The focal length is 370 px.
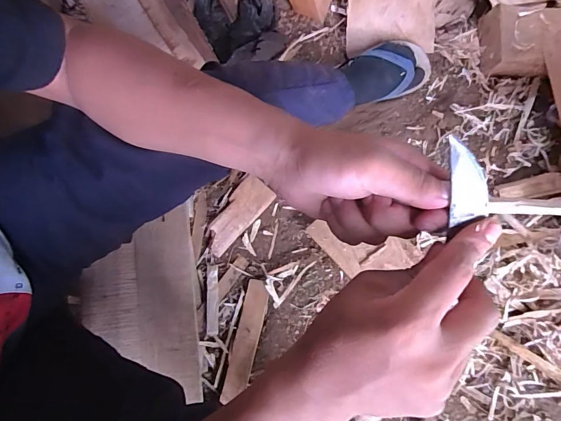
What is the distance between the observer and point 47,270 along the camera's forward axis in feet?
1.497

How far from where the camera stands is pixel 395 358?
19.6 centimetres

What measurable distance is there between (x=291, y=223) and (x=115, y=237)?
1.209 ft

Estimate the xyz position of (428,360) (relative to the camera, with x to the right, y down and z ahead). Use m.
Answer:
(0.076, 0.077, 0.192)

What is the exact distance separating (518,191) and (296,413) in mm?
658

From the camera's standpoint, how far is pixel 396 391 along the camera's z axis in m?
0.209

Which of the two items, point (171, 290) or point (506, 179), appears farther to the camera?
point (506, 179)

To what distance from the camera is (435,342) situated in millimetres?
193

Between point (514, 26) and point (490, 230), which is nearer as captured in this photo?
point (490, 230)

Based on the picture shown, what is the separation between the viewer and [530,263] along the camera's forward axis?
664 millimetres

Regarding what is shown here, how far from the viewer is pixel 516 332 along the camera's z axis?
26.35 inches

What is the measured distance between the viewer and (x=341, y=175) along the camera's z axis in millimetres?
219

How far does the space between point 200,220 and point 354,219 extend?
0.507 metres

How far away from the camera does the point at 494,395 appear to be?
0.656 m

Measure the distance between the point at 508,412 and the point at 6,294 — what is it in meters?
0.767

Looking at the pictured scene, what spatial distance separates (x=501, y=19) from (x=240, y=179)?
0.577 m

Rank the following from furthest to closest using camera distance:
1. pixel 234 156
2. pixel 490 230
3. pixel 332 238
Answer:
pixel 332 238 → pixel 234 156 → pixel 490 230

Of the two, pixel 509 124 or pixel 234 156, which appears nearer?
pixel 234 156

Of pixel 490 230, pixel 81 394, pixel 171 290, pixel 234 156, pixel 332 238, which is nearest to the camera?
pixel 490 230

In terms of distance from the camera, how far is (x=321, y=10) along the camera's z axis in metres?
0.743

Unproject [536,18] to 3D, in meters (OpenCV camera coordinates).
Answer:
(0.473, -0.355, 0.691)

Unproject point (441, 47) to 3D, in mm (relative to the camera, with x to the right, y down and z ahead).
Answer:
(321, -324, 746)

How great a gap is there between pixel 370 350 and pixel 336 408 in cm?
4.9
